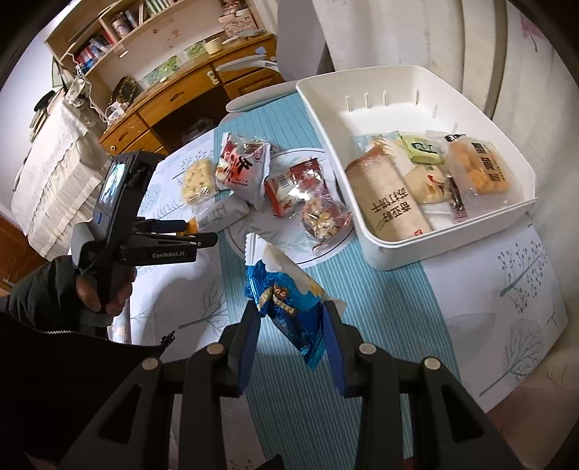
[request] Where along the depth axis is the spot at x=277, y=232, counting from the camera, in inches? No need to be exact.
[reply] Roughly 11in
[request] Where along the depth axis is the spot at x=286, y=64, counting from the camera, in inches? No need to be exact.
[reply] Roughly 26in
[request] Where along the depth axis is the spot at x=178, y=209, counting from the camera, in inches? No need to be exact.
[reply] Roughly 14in
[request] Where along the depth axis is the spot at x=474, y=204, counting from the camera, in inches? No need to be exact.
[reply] Roughly 6in
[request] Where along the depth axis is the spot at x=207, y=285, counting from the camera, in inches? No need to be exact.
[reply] Roughly 11in
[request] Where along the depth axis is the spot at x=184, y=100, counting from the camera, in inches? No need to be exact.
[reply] Roughly 35in
